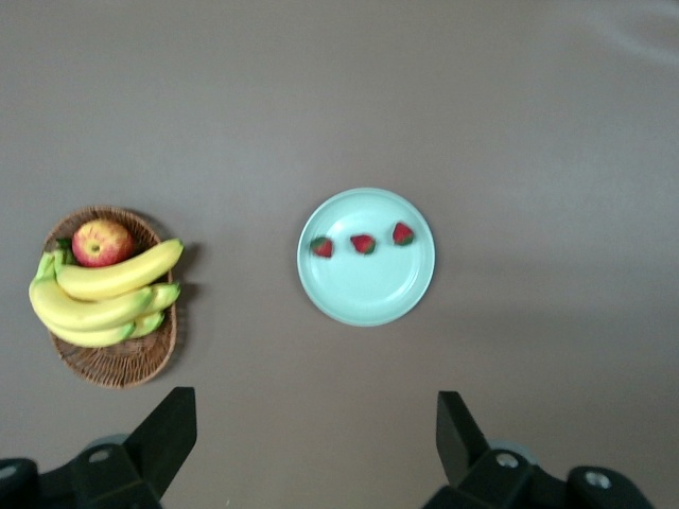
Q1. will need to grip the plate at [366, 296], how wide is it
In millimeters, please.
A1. Best guess: 201 mm.

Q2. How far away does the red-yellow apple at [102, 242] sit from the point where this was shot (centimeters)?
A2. Looks like 56.7 cm.

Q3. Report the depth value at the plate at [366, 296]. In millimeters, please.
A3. Roughly 623 mm from the viewpoint.

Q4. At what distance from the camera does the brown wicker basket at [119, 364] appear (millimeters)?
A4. I'd estimate 648 mm.

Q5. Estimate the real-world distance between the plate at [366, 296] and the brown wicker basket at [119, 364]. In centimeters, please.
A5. Estimated: 40.7 cm.

